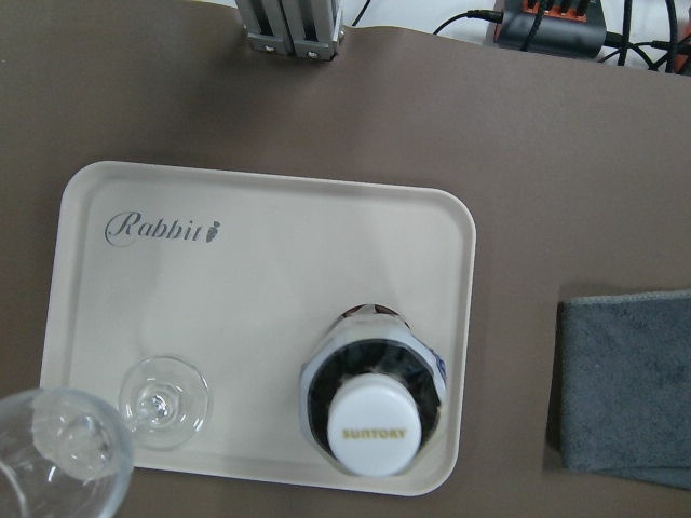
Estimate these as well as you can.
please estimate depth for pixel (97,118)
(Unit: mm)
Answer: 384
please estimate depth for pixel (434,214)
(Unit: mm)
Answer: 371
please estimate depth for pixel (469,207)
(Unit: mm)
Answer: 371
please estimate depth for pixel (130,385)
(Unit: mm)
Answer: 368
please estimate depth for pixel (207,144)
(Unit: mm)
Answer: 380
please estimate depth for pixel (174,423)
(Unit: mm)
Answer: 365
